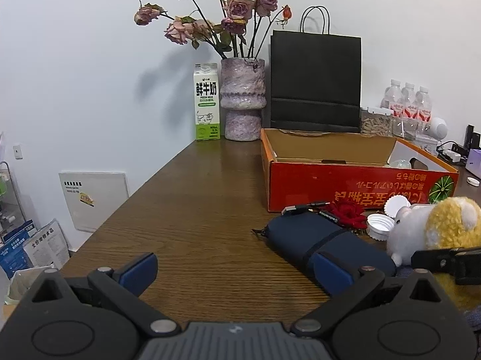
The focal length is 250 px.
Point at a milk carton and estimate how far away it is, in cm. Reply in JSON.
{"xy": [206, 74], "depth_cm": 65.3}
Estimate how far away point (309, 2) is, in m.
0.585
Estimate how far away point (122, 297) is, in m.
0.071
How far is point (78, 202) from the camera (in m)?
1.053
